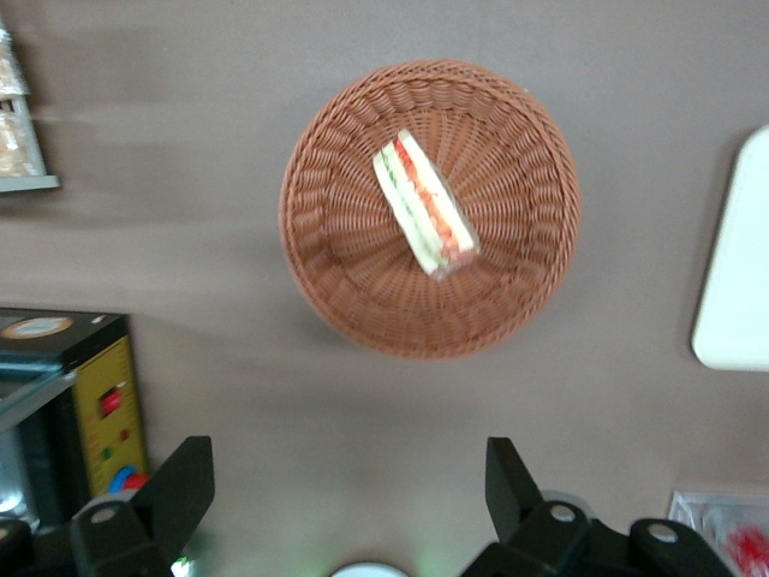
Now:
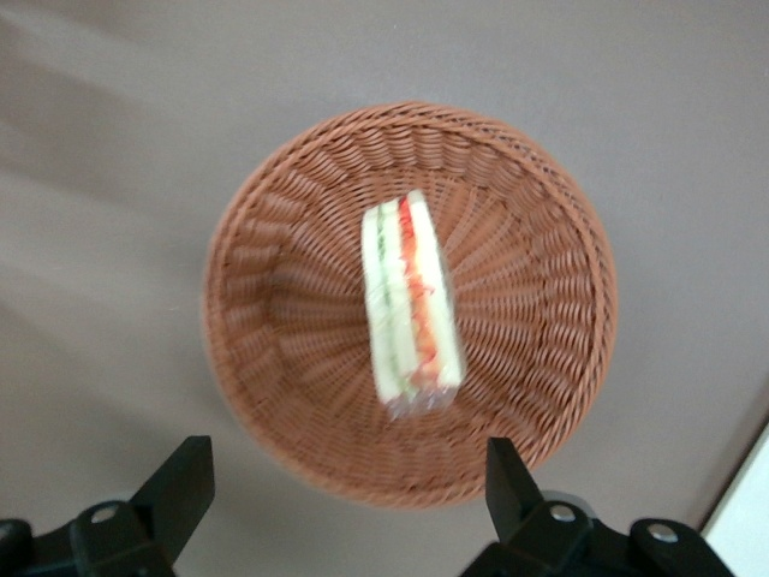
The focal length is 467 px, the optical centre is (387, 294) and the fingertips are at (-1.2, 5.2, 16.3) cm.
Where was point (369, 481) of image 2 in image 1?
[443, 343]
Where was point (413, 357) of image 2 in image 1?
[438, 240]
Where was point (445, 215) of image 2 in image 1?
[429, 139]
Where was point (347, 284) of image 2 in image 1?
[379, 214]
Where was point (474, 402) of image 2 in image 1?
[497, 266]
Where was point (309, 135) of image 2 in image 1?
[317, 120]
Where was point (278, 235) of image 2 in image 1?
[319, 198]
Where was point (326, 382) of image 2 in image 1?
[389, 289]
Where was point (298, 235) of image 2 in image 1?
[332, 193]
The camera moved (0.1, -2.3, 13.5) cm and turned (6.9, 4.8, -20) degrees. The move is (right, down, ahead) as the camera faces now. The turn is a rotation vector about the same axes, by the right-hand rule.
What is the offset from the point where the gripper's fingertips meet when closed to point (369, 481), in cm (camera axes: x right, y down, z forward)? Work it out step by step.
Match in image 1: (443, 343)
Lens distortion: small
Corrected for the turn = (443, 343) rotated by (-6.9, -4.8, 20) degrees = (375, 409)
Disparity in y = 409 - 481 = -72 px
Pixels from centre = 409 - 294 = 115 px
Depth = (focal length * move down - pixels from centre * move ahead) / disparity = (467 * (-2.3) - 115 * 13.5) / (-72) = (-1074.1 - 1552.5) / (-72) = -2626.6 / (-72) = 36.5 cm
Right of the camera = (x - centre x) * depth / focal length = (369 - 387) * 36.5 / 467 = -1.4 cm
Down from the camera = (y - centre y) * depth / focal length = (481 - 294) * 36.5 / 467 = 14.6 cm
From the fingertips = (right, down, depth) - fingertips = (-1.4, 14.6, 36.5) - (-1.2, 5.2, 16.3) = (-0.2, 9.4, 20.2) cm
Is that point where the fingertips would close? no
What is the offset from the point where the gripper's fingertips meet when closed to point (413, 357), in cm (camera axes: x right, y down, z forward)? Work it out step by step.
Match in image 1: (438, 240)
Lens distortion: small
Corrected for the turn = (438, 240) rotated by (-6.9, -4.8, 20) degrees = (405, 309)
Disparity in y = 309 - 357 = -48 px
Pixels from centre = 309 - 294 = 15 px
Depth = (focal length * move down - pixels from centre * move ahead) / disparity = (467 * (-2.3) - 15 * 13.5) / (-48) = (-1074.1 - 202.5) / (-48) = -1276.6 / (-48) = 26.6 cm
Right of the camera = (x - centre x) * depth / focal length = (413 - 387) * 26.6 / 467 = 1.5 cm
Down from the camera = (y - centre y) * depth / focal length = (357 - 294) * 26.6 / 467 = 3.6 cm
From the fingertips = (right, down, depth) - fingertips = (1.5, 3.6, 26.6) - (-1.2, 5.2, 16.3) = (2.7, -1.6, 10.3) cm
Is that point where the fingertips would close? no
